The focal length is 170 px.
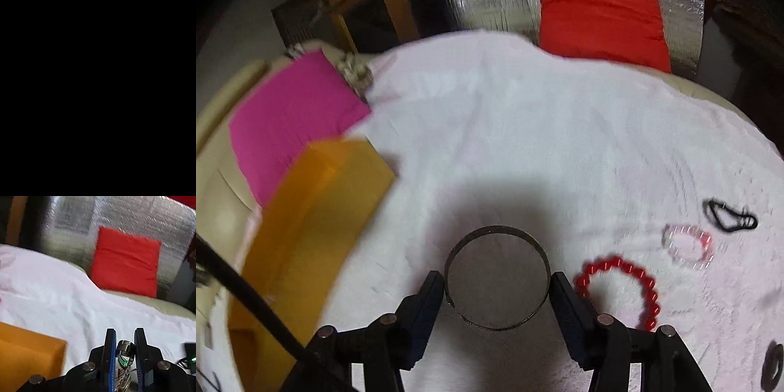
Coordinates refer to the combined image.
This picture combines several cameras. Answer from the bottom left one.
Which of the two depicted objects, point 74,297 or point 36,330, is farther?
point 74,297

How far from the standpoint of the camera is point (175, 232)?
3.188 feet

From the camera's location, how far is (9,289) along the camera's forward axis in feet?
1.89

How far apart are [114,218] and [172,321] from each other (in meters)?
0.70

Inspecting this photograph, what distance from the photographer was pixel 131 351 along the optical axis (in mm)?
119

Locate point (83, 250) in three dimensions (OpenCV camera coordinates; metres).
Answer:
(-0.099, -0.276, 1.070)

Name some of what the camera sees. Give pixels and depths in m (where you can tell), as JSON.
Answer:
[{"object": "silver foil panel", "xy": [122, 210], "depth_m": 0.939}, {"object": "red cushion", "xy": [128, 260], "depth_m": 0.935}, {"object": "metal bracelet", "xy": [124, 365]}, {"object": "green light", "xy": [195, 359], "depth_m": 0.186}, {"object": "white towel", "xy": [67, 298], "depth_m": 0.605}]

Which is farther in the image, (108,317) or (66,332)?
(108,317)

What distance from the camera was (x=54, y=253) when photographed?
1074mm

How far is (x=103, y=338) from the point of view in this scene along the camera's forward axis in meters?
0.47

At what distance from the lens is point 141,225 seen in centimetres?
97.6

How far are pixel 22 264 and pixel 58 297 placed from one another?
212 mm

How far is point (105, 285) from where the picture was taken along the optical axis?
0.87 metres

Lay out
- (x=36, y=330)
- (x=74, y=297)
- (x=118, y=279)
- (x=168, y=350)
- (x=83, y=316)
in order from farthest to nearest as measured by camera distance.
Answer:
(x=118, y=279) → (x=74, y=297) → (x=83, y=316) → (x=168, y=350) → (x=36, y=330)

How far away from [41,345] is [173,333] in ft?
1.48

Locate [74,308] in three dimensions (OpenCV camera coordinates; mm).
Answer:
(-82, 51, 573)

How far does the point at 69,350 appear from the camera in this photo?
40.1cm

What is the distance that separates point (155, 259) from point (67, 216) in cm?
61.3
